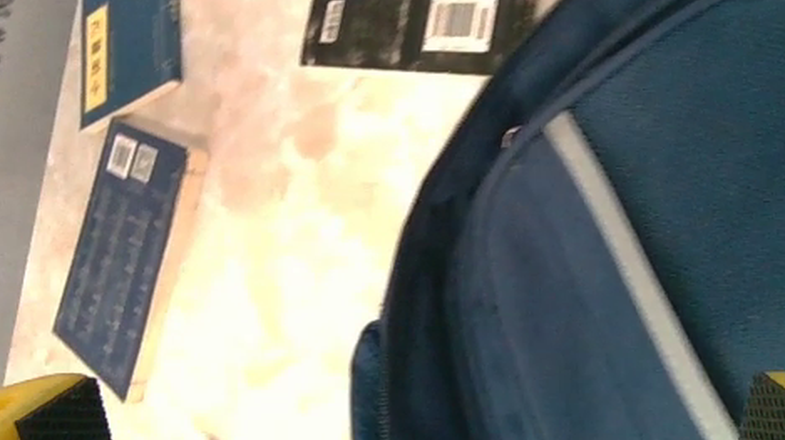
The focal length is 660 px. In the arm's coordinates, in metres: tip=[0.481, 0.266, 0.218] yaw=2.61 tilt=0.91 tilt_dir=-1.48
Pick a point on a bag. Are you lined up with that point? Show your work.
Bag: at (690, 253)
Spot straight below the gripper: (698, 359)
Gap right in the picture ≈ 0.000 m
Gap up in the picture ≈ 0.034 m
Picture right, in the arm's axes = (cos(yaw), sin(yaw)) = (cos(2.61), sin(2.61)) = (-0.862, 0.507)
Picture up, in the arm's axes = (-sin(yaw), cos(yaw)) = (-0.507, -0.862)
Move = gap right × picture right + gap up × picture up = 0.000 × (-0.862, 0.507) + 0.034 × (-0.507, -0.862) = (-0.017, -0.029) m
New position = tip + move = (0.481, 0.266) + (-0.017, -0.029) = (0.464, 0.237) m
Length of the move = √((-0.017)² + (-0.029)²) = 0.034 m
Lined up (within 0.02 m)? 0.034 ≥ 0.02, so no
